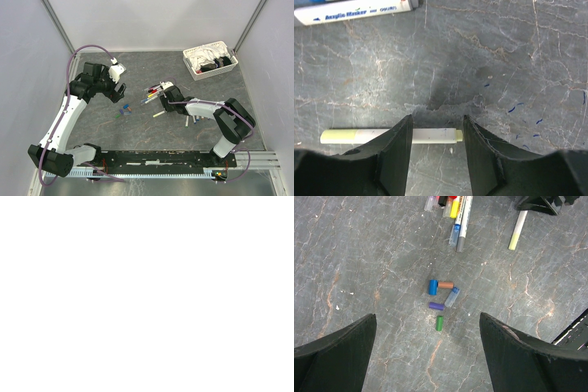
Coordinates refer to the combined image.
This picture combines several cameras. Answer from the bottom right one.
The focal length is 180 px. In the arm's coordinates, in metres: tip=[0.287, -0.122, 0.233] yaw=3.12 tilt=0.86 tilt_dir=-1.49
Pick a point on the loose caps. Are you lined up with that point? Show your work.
Loose caps: pixel (437, 306)
Going straight down, the gripper lands at: (441, 300)
Offset right in the image ≈ -0.008 m
Offset up in the image ≈ -0.012 m
Image right, in the arm's axes = (cos(yaw), sin(yaw)) = (cos(3.12), sin(3.12)) = (-1.000, 0.022)
Image up, in the arm's axes = (-sin(yaw), cos(yaw)) = (-0.022, -1.000)
Move = offset right × image right + offset up × image up = -0.008 × (-1.000, 0.022) + (-0.012) × (-0.022, -1.000) = (0.008, 0.012) m
Target = tip + move = (0.287, -0.122) + (0.008, 0.012) = (0.295, -0.110) m
Length of the move = √(0.008² + 0.012²) = 0.014 m
Lined up (within 0.02 m)? 0.014 < 0.02, so yes
